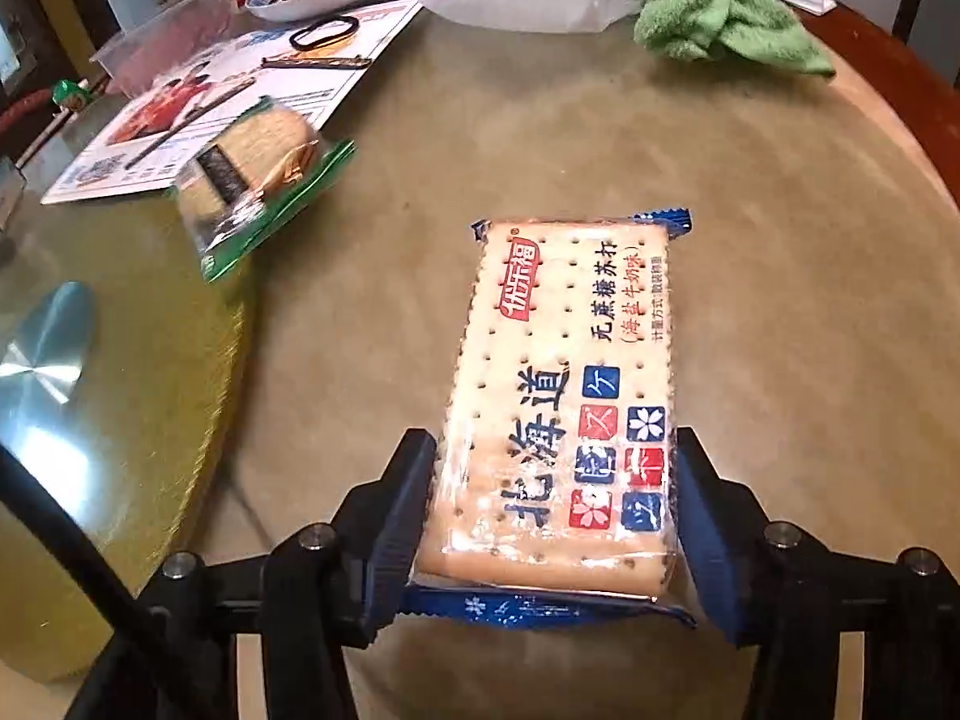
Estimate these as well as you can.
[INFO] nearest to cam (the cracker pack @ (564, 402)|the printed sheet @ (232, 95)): the cracker pack
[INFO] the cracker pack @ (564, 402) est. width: 2 inches
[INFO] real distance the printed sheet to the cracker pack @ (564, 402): 13 inches
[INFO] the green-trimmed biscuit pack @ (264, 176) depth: 7 inches
